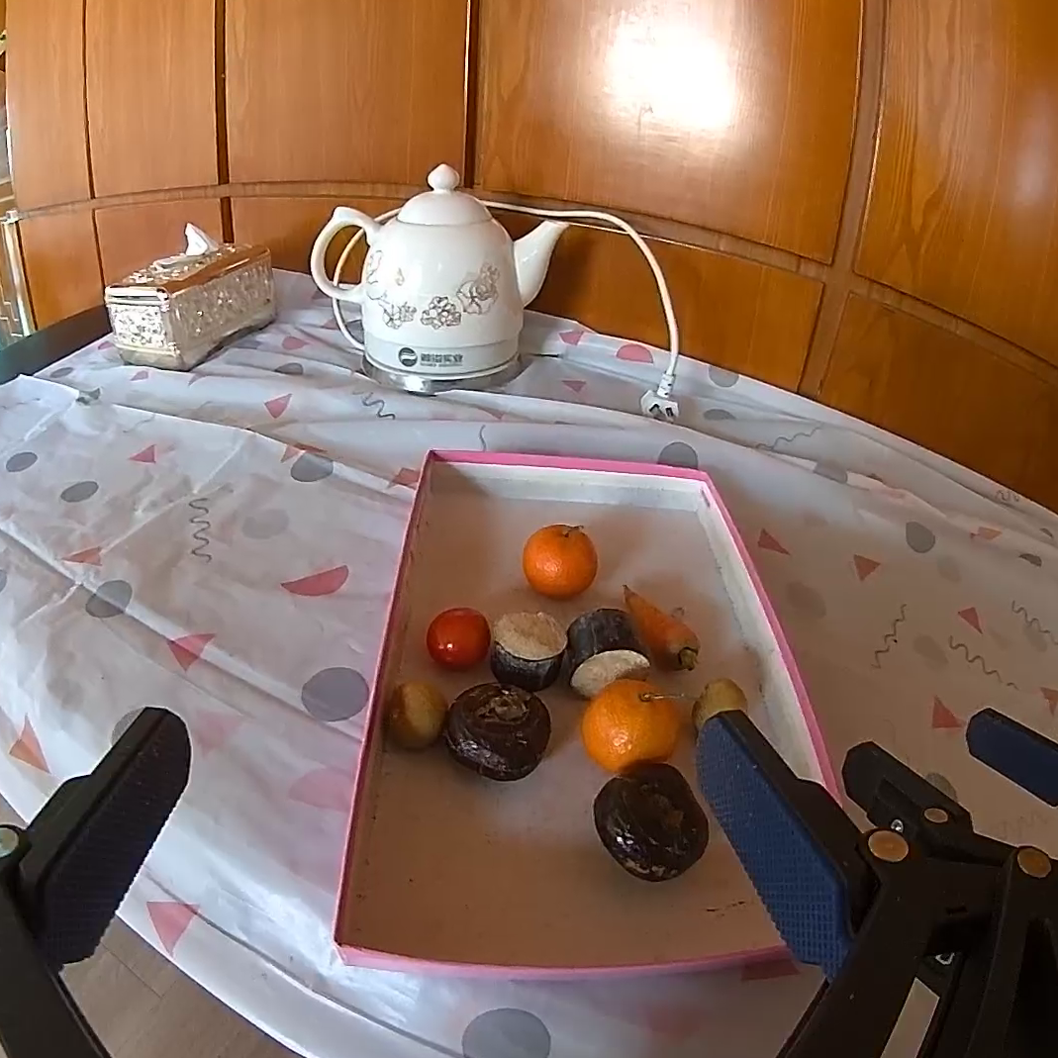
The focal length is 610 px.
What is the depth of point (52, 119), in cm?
79.3
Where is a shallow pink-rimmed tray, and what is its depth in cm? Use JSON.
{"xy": [496, 875], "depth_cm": 20.1}
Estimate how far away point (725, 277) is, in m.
0.501
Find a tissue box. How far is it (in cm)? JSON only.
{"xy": [190, 310], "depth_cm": 56.2}
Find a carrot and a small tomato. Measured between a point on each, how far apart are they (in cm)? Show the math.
Carrot: pixel (660, 628), depth ≈ 28.0 cm
Small tomato: pixel (457, 636), depth ≈ 27.0 cm
Gap in the image plane ≈ 9.9 cm
Depth gap = 28.0 − 27.0 = 1.0 cm
Total distance = √(gap in the image plane² + depth gap²) = √(9.9² + 1.0²) = 10.0 cm
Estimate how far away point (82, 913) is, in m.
0.062
